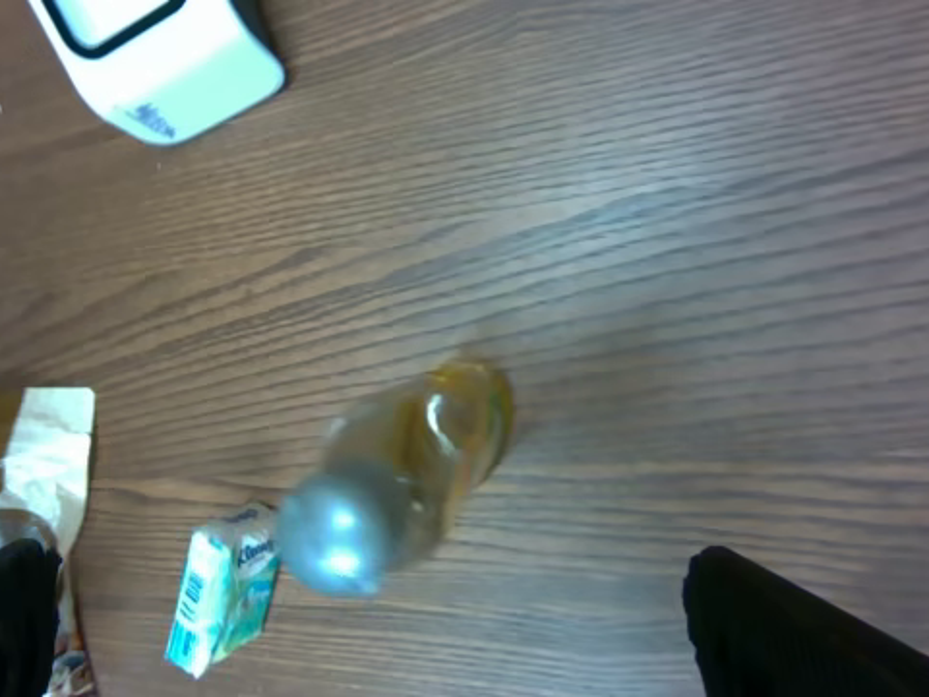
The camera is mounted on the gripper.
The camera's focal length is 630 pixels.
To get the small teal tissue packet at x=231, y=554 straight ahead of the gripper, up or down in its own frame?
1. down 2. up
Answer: 1
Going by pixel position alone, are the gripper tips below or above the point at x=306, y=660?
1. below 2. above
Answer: 2
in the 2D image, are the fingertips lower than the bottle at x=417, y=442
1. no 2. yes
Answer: 2
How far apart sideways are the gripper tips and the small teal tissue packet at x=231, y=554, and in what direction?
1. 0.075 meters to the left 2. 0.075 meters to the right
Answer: 1
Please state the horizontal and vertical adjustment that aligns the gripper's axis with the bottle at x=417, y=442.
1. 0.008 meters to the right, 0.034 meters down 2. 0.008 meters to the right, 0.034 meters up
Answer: 1
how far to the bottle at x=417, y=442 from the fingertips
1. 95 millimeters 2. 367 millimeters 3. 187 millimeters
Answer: 1
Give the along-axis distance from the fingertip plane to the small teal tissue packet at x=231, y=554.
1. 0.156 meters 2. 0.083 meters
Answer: 1
